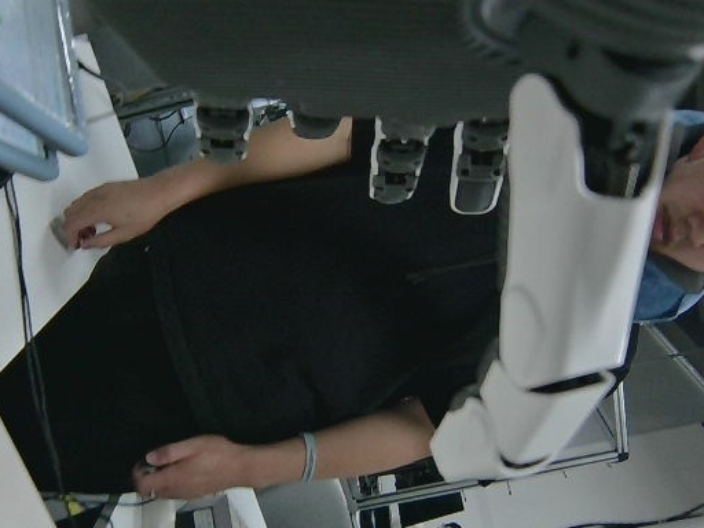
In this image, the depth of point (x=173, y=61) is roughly 9.8cm.
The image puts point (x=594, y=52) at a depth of 8.2cm.
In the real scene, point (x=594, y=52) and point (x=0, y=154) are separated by 67.0cm, point to point.
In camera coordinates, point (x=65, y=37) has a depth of 77.2cm.
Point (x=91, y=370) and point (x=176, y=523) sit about 34.4cm from each other.
